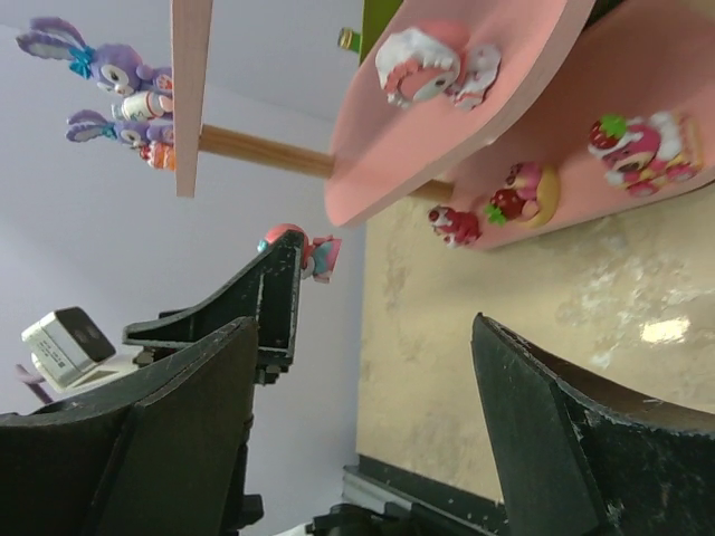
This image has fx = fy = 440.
From one end to the other, the toy located at column 422, row 61 is roughly 66 millimeters.
Comparing how far the small pink flower-rimmed plastic figurine located at column 321, row 251 and the toy located at column 422, row 61 are from the camera, the farther is the small pink flower-rimmed plastic figurine.
Straight-line distance, the toy located at column 422, row 61 to the small pink flower-rimmed plastic figurine located at column 321, row 251: 142 millimeters.
